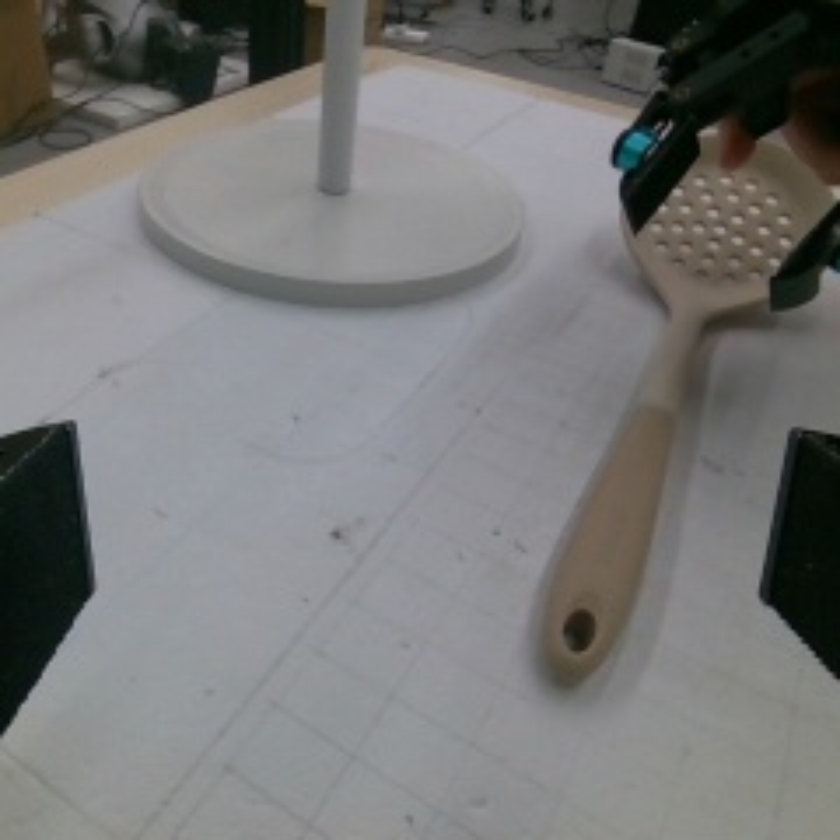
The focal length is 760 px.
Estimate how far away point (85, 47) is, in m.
2.277
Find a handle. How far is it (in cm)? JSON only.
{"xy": [610, 533], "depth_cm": 23.4}
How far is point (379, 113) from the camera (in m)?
0.562
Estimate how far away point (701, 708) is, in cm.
20.7
